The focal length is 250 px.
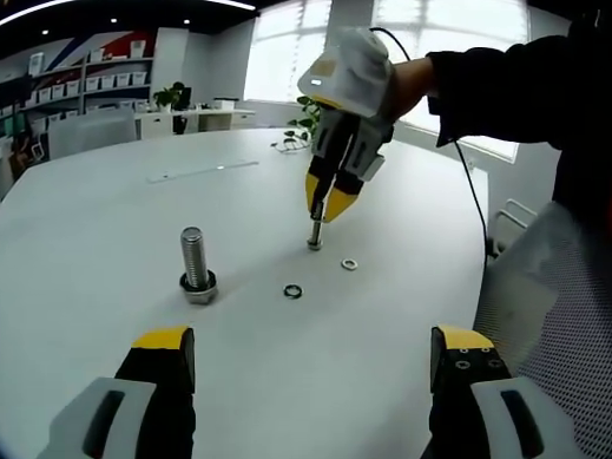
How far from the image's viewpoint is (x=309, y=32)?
289.4cm

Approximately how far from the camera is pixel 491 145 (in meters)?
1.81

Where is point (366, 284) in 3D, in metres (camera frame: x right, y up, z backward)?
(0.066, -0.061, -0.264)

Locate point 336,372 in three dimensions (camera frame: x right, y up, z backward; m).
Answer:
(0.023, -0.108, -0.166)

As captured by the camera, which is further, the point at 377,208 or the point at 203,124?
the point at 203,124

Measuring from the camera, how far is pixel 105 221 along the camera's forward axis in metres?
0.29

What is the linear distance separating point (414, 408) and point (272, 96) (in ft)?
14.20

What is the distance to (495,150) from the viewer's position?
178.5 centimetres

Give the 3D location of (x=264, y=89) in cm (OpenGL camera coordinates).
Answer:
(-71.4, 242.2, -379.4)

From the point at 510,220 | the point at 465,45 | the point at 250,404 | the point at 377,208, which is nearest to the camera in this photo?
the point at 250,404

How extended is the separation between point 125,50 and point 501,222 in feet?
20.65

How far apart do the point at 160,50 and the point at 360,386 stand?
615.3 cm

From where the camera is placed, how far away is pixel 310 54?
9.900 ft

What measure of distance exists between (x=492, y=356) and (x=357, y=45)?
0.21 meters

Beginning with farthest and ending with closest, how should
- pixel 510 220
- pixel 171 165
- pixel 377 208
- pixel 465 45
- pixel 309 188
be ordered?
pixel 465 45, pixel 510 220, pixel 171 165, pixel 377 208, pixel 309 188

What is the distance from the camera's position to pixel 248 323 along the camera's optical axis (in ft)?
0.65

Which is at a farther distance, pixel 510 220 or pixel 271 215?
pixel 510 220

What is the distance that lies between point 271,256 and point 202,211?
0.15 metres

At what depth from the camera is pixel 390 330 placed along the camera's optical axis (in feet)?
0.68

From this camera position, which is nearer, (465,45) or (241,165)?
(241,165)

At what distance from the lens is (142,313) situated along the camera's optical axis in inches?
7.03

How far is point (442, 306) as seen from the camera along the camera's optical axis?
0.789 ft

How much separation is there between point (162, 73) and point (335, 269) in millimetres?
5924
